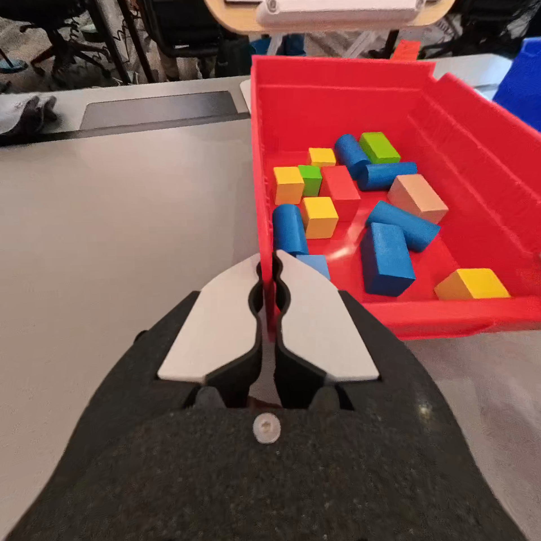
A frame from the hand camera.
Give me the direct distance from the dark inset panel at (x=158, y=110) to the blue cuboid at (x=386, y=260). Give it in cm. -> The distance is about 45.2 cm.
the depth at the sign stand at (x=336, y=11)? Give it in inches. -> The camera is 10.6 in from the sign stand at (x=336, y=11).
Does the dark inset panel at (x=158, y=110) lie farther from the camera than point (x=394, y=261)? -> yep
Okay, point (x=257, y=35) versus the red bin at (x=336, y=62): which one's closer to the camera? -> The red bin at (x=336, y=62), it seems.
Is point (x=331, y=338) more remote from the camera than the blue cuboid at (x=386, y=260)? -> nope
